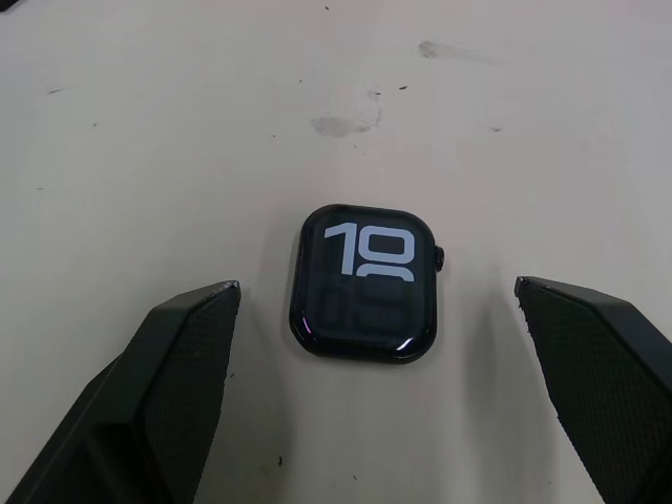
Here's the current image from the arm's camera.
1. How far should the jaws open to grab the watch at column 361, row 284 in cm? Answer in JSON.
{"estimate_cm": 3.6}
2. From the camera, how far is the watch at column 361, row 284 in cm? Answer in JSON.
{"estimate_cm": 10.1}
